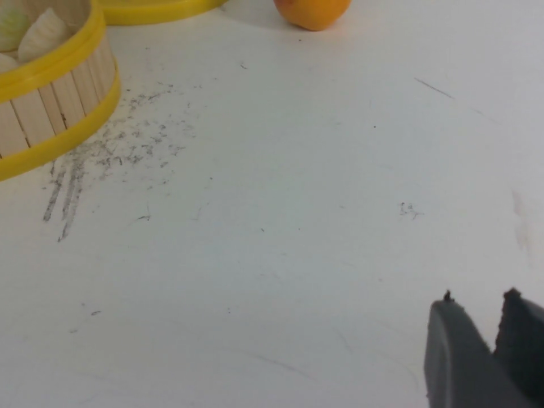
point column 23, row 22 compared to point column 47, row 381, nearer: point column 47, row 381
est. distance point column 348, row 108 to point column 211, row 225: 6 inches
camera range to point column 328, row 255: 11 inches
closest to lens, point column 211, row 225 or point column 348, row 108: point column 211, row 225
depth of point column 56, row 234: 12 inches
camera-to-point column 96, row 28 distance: 14 inches
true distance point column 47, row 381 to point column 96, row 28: 10 inches
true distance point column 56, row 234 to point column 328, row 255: 6 inches
